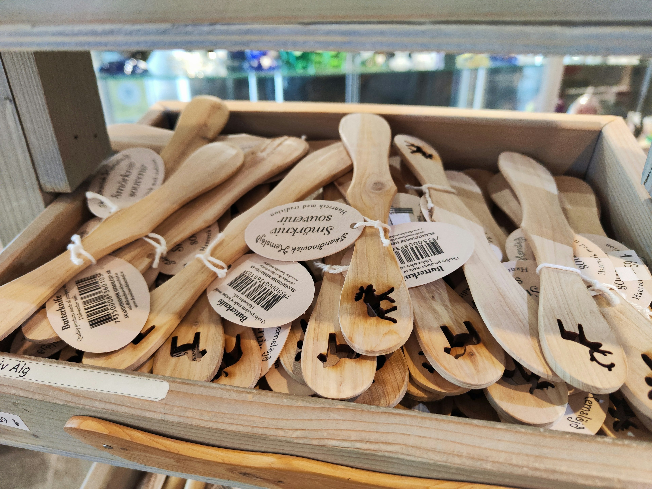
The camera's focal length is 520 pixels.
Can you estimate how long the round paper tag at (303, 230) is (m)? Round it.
0.06 m.
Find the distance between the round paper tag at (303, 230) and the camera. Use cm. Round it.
I'd estimate 25 cm.
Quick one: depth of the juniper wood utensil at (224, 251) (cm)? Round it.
The camera is 25 cm from the juniper wood utensil at (224, 251).
